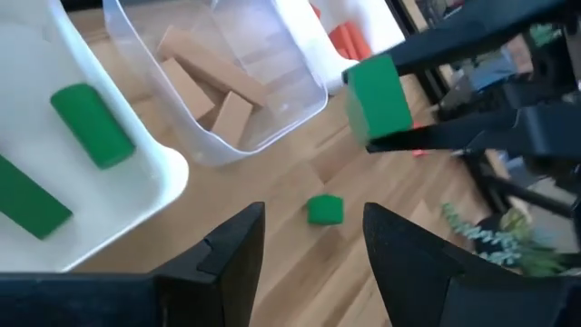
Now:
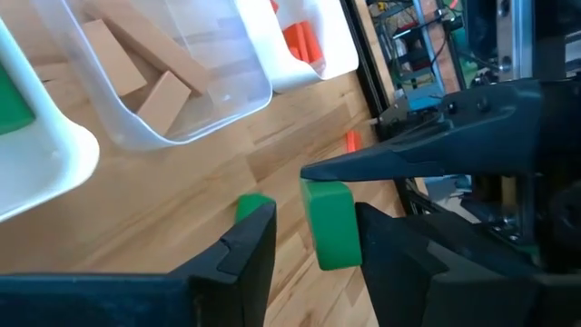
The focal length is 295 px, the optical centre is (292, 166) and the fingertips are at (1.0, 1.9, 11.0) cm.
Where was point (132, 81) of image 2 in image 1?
[203, 105]
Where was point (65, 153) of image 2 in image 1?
[161, 175]
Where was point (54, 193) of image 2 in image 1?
[155, 209]
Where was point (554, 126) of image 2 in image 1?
out of view
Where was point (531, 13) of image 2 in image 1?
out of view
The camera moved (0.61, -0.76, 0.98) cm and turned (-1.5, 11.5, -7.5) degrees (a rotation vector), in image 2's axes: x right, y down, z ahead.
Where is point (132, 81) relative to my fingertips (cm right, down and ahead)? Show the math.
In image 1: (203, 105)
Lens distortion: small, but the parallax is too slight for a reliable depth
Estimated depth ≈ 25.8 cm
Right of the camera ≈ -14.2 cm
Down from the camera ≈ -7.5 cm
From the fingertips = (right, down, depth) − fingertips = (-14.2, -7.5, 25.8) − (1.0, 1.9, 11.0) = (-15.2, -9.4, 14.8) cm
Is that point where the fingertips would close? no
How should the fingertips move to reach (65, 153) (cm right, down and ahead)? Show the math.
In image 1: (161, 175)
Lens distortion: small, but the parallax is too slight for a reliable depth
Estimated depth ≈ 20.1 cm
Right of the camera ≈ -15.7 cm
Down from the camera ≈ -0.9 cm
From the fingertips = (right, down, depth) − fingertips = (-15.7, -0.9, 20.1) − (1.0, 1.9, 11.0) = (-16.7, -2.8, 9.1) cm
Is that point where the fingertips would close? no
